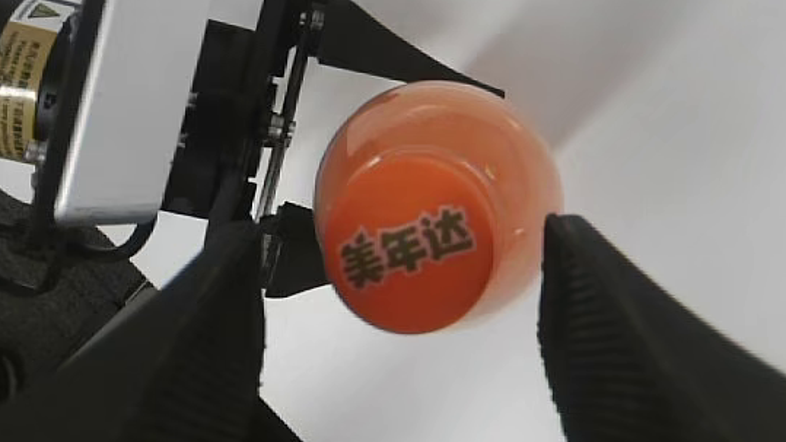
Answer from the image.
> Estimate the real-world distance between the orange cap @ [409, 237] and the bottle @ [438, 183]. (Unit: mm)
10 millimeters
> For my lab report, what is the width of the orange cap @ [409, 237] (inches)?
1.1 inches
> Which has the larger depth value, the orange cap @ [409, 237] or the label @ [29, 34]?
The label
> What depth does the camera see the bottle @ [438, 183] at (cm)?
11.8 centimeters
